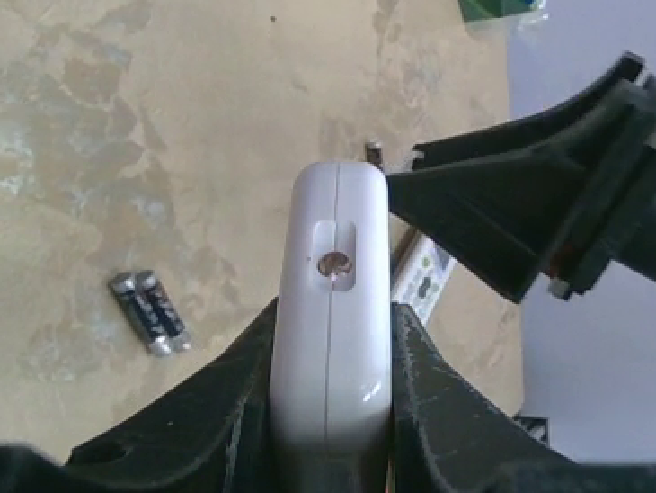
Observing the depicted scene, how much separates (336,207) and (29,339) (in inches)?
8.12

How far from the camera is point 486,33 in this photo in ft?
2.33

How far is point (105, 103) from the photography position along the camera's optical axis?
1.009 ft

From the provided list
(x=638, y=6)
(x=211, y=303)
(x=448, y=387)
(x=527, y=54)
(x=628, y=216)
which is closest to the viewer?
(x=448, y=387)

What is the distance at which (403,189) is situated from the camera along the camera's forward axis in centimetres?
31.3

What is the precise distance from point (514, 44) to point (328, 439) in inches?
30.80

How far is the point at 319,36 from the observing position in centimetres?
44.8

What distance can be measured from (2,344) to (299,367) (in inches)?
8.17

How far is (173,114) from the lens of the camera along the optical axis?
342mm

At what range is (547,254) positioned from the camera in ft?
0.93

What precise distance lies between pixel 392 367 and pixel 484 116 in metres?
0.63

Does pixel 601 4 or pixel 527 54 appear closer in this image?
pixel 601 4

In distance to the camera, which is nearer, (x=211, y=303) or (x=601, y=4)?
(x=211, y=303)

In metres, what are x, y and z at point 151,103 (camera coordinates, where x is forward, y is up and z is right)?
(0.331, 0.067, -0.082)

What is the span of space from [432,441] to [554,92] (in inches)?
30.39

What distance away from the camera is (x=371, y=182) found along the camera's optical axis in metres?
0.12

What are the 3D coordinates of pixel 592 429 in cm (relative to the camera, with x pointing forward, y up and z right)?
(79.4, -20.9, 30.3)

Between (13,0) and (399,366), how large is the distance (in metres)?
0.24

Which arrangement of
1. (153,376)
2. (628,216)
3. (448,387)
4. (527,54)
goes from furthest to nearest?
(527,54) > (153,376) > (628,216) > (448,387)

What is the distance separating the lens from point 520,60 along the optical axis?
797mm

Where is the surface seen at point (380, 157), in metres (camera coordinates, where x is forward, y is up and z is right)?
(0.499, 0.064, 0.038)

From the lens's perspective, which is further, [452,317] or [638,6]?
[638,6]

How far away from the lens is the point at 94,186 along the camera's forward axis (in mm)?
304
